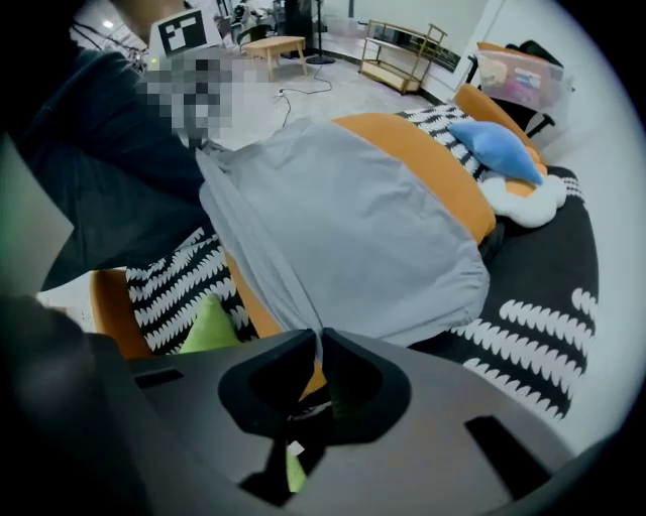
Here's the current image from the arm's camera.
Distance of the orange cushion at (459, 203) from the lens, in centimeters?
21.7
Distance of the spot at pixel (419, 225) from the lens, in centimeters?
16.5
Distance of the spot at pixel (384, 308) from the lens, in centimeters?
14.6
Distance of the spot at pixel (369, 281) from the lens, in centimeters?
15.4
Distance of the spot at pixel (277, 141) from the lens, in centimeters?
19.6
